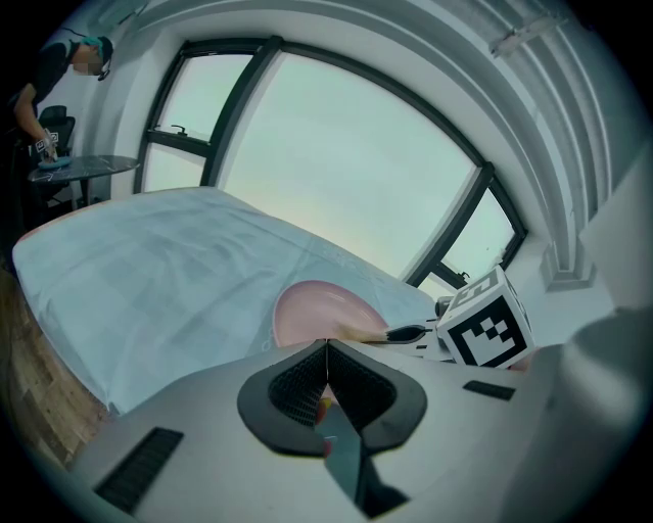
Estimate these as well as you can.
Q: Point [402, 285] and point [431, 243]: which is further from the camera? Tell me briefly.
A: I'd go with point [431, 243].
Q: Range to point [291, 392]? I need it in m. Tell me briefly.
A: Depth: 0.065 m.
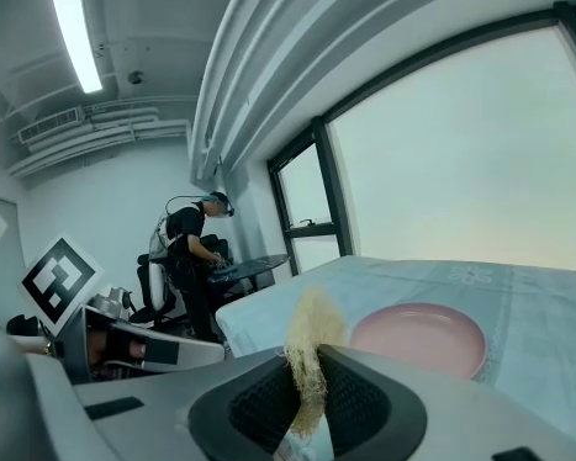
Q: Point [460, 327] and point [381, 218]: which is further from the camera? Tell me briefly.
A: I'd go with point [381, 218].
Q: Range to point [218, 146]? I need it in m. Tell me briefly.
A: Depth: 1.930 m.
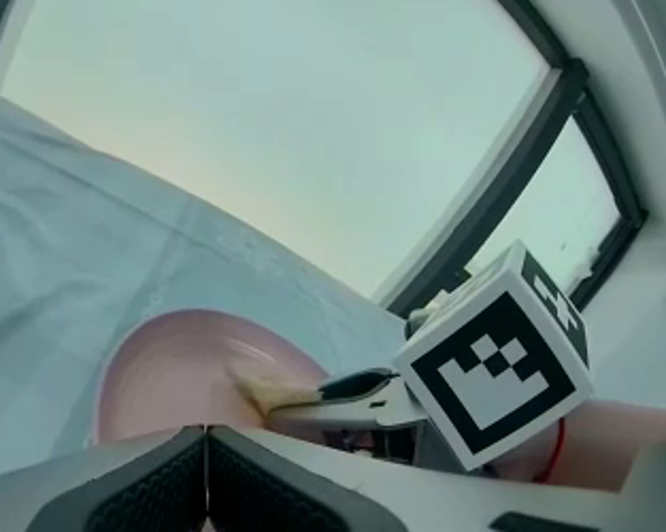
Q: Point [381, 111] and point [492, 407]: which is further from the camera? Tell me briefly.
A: I'd go with point [381, 111].
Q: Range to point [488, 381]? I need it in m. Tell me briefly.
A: Depth: 0.143 m.
